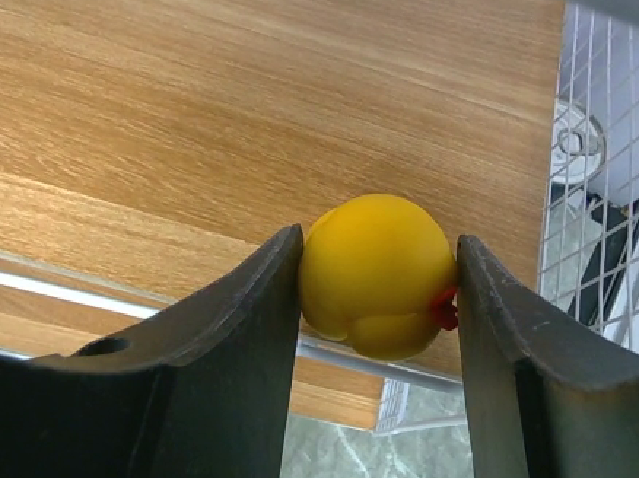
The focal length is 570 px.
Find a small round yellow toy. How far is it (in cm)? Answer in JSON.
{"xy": [377, 271], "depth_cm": 13.2}
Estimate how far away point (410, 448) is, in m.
0.393
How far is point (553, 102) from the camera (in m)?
0.223
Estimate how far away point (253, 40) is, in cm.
20.2
